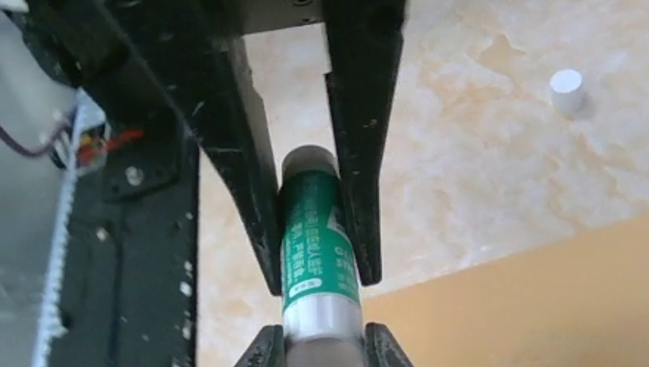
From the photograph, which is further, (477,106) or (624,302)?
(477,106)

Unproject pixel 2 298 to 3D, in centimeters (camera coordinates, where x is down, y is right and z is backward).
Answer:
(9.2, -25.6, -50.6)

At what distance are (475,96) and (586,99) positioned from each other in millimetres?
74

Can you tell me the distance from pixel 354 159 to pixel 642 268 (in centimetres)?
24.8

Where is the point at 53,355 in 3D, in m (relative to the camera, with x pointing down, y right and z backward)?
(0.124, -0.194, -0.452)

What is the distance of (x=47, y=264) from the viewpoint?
509 mm

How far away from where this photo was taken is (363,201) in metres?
0.162

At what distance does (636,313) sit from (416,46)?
0.868ft

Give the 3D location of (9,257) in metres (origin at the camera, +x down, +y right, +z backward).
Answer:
(0.062, -0.262, -0.533)

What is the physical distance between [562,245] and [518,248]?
0.082 feet

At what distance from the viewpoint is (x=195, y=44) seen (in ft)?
0.440

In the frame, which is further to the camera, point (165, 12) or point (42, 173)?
point (42, 173)

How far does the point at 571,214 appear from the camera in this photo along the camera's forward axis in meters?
0.370

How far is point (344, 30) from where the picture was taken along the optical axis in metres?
0.136

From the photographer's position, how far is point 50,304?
18.97 inches

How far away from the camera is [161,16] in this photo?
12.9 cm

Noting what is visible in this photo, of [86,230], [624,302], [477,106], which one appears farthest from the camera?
[86,230]

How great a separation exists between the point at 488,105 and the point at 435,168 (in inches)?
2.34

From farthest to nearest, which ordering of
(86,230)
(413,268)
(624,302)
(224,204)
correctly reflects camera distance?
1. (86,230)
2. (224,204)
3. (413,268)
4. (624,302)

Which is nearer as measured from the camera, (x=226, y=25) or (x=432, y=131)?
(x=226, y=25)

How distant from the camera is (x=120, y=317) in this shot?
452 millimetres

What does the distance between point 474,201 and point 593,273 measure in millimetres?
87

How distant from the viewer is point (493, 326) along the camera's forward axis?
0.346m
